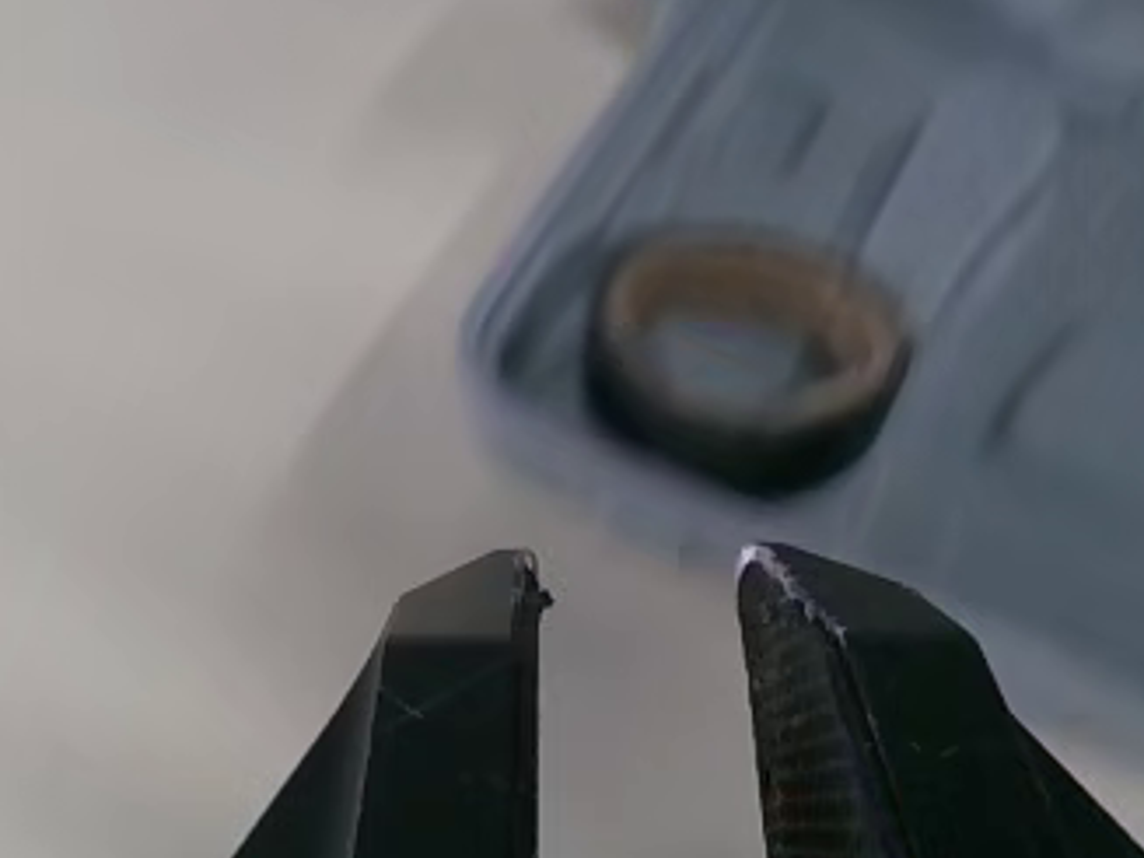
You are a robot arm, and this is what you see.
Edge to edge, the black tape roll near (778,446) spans 1.6 inches.
